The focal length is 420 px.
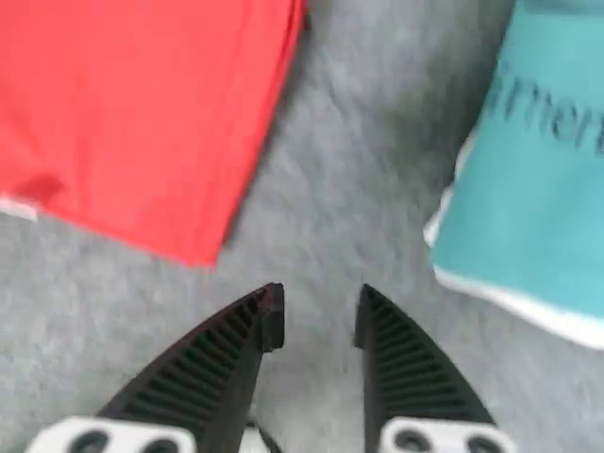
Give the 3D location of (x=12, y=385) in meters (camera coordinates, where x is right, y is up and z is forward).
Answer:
(-0.164, -0.087, 0.233)

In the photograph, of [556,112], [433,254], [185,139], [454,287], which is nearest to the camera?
[556,112]

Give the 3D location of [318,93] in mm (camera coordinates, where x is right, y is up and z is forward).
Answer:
(3, 61, 194)

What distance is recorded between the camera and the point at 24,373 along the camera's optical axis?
231 millimetres

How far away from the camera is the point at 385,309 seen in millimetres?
119

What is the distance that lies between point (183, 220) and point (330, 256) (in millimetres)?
75

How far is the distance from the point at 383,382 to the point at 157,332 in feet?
0.553

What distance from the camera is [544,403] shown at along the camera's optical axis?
0.248 m

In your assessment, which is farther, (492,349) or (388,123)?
(492,349)

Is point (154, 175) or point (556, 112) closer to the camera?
point (556, 112)

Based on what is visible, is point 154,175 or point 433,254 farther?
point 154,175

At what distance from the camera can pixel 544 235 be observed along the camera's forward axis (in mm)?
159

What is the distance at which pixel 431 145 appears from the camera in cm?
20.3

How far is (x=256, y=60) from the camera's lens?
189 mm

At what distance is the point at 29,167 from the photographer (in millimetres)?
199

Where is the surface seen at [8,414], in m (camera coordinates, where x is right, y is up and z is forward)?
(-0.171, -0.106, 0.238)

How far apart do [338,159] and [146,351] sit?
0.474ft

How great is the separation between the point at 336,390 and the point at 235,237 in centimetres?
10.5

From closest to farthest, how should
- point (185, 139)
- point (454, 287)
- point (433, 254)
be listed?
point (433, 254)
point (185, 139)
point (454, 287)

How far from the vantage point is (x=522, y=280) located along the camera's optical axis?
16.4 centimetres

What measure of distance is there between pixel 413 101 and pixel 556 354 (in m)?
0.163

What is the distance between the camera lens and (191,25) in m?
0.184

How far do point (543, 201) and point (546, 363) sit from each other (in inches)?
5.07
